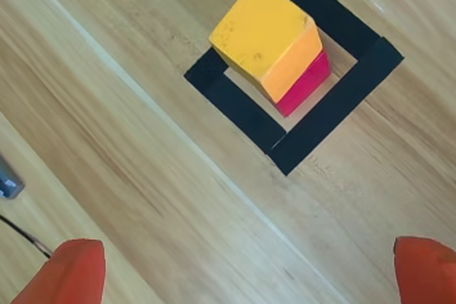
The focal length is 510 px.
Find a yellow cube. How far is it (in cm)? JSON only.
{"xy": [266, 38], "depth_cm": 25.2}
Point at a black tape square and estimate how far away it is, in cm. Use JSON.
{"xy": [378, 57], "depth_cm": 31.4}
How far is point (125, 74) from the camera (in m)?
0.362
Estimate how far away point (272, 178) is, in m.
0.330
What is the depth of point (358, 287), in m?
0.312
